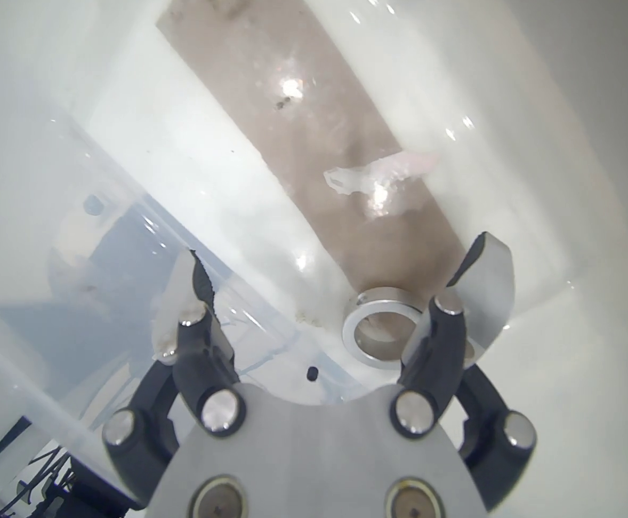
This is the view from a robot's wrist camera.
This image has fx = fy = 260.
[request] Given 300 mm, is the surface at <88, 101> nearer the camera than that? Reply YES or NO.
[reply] YES
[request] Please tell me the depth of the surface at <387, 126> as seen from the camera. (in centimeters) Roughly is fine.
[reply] I'd say 11 cm.
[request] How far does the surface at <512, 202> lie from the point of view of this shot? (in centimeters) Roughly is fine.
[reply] 11 cm, roughly.
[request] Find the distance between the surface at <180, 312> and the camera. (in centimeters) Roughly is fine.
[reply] It's about 9 cm away.
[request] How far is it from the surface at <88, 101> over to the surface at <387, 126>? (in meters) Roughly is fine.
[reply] 0.16 m
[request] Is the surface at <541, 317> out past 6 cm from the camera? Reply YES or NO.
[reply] YES
